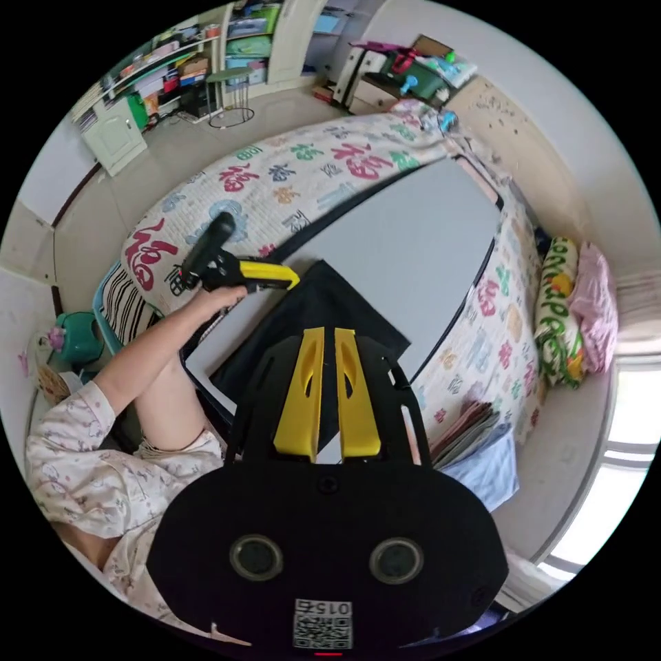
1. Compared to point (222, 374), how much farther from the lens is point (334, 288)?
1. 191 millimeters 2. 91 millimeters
2. 91 millimeters
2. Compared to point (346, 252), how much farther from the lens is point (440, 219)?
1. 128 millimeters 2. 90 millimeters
1. 128 millimeters
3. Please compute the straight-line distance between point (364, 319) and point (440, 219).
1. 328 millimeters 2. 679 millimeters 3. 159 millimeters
2. 679 millimeters
